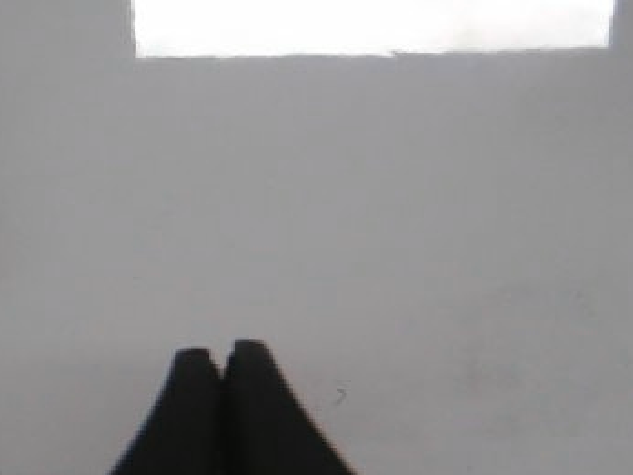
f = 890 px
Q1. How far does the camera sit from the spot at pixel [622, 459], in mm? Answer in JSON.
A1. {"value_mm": 249}

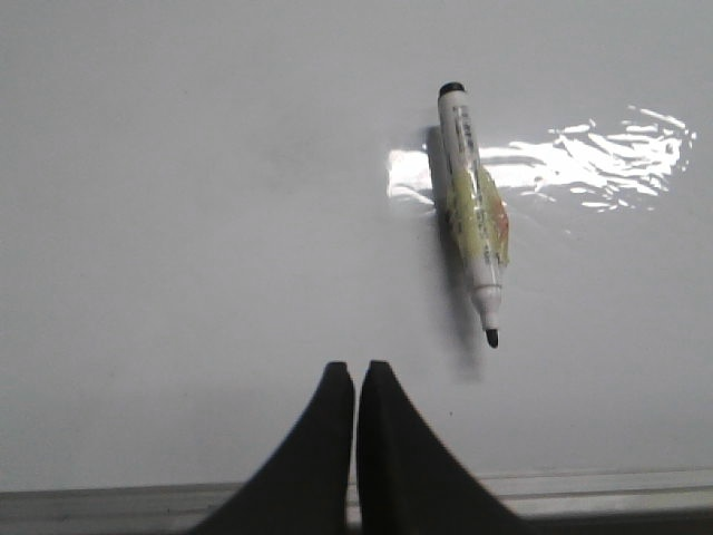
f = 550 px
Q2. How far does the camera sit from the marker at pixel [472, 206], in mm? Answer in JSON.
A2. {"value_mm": 252}

